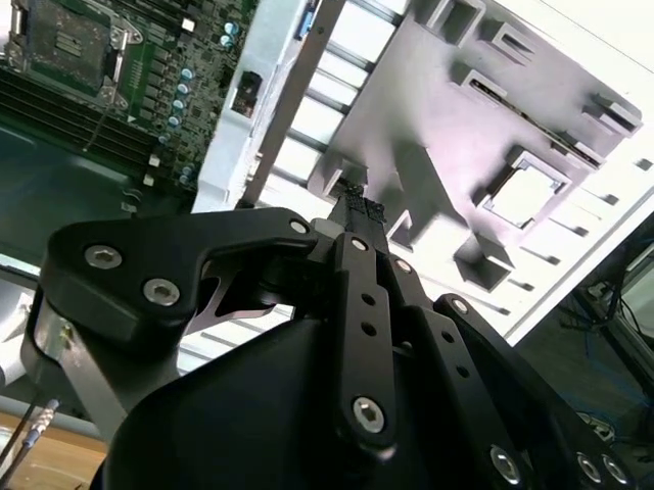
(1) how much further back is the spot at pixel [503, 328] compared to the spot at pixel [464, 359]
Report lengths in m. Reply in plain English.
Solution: With the spot at pixel [464, 359] set to zero depth, the spot at pixel [503, 328] sits at 0.387 meters.
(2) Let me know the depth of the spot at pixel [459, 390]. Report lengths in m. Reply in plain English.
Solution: As far as I can tell, the spot at pixel [459, 390] is 0.077 meters from the camera.
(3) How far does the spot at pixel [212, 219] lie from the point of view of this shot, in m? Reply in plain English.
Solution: Looking through the camera, the spot at pixel [212, 219] is about 0.099 meters away.
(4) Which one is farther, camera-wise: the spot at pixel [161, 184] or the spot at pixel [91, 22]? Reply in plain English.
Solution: Between the spot at pixel [161, 184] and the spot at pixel [91, 22], the more distant from the lens is the spot at pixel [161, 184].
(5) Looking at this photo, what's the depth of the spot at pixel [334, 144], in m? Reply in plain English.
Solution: The range from the camera to the spot at pixel [334, 144] is 0.362 meters.
